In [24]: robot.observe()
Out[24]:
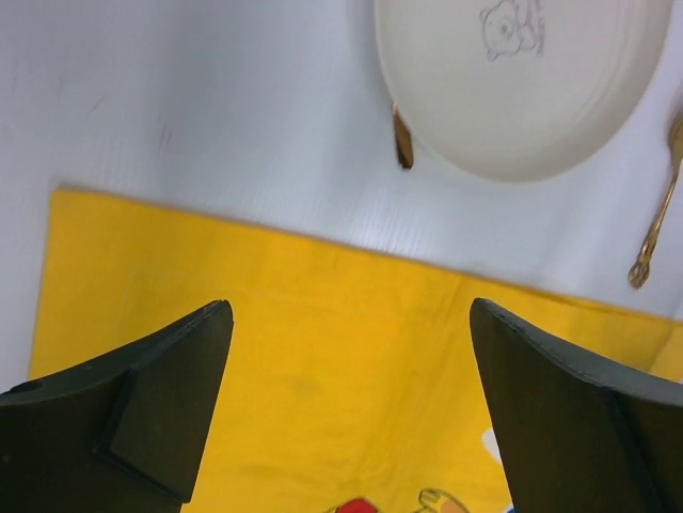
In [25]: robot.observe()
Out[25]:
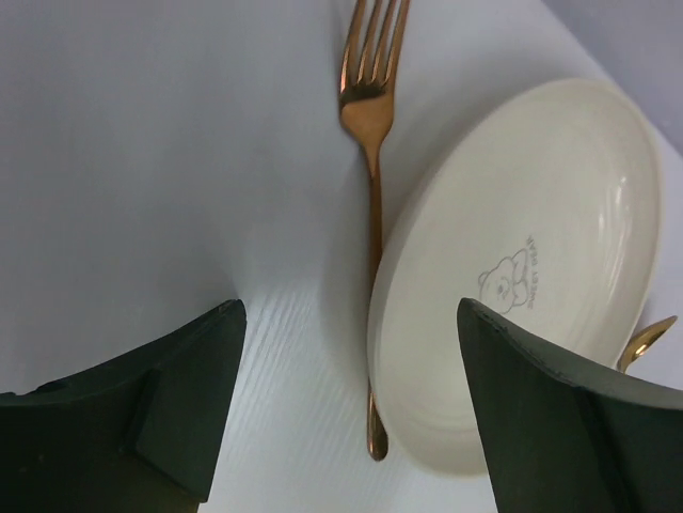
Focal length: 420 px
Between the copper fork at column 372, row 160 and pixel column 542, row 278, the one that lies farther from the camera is pixel column 542, row 278.
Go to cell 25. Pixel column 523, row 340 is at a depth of 10.3 centimetres.
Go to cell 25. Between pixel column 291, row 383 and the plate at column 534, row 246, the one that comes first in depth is pixel column 291, row 383.
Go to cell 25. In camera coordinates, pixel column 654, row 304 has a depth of 30.0 centimetres.
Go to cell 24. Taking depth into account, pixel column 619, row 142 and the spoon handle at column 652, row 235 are 8.9 centimetres apart.
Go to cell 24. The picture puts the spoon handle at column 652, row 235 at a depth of 33.7 centimetres.
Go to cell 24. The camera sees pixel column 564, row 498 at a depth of 8.5 centimetres.
